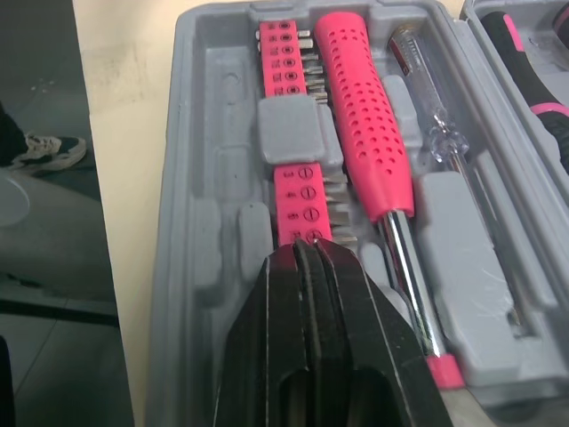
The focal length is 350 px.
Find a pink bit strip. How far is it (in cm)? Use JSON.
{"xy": [289, 61], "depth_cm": 14.2}
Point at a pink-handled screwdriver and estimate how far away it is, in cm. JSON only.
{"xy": [364, 116], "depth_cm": 12.4}
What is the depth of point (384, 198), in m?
0.112
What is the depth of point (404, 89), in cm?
14.2
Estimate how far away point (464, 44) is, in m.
0.145
